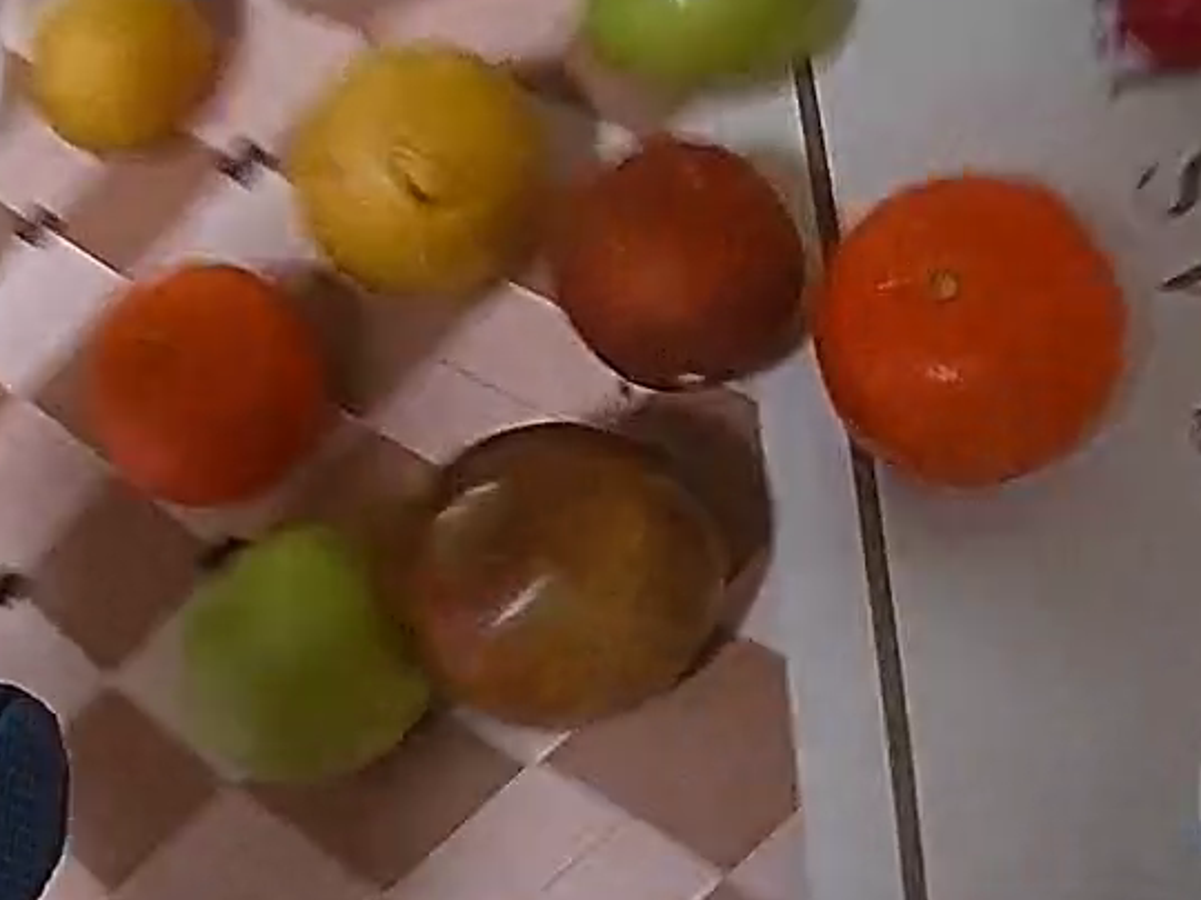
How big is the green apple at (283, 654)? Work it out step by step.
True size ≈ 5.3 cm
Edge pixels: (236, 551), (341, 779)
Apparent size = sqrt((341 - 236)^2 + (779 - 551)^2) = 251 px
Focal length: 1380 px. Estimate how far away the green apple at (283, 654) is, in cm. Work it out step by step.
Depth = focal length * true size / apparent size = 1380 * 5.3 / 251 = 29.1 cm
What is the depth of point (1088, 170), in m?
0.299
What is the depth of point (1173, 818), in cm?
24.2
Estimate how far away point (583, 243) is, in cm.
28.3
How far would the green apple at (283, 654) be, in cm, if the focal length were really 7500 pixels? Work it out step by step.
Depth = focal length * true size / apparent size = 7500 * 5.3 / 251 = 158.4 cm
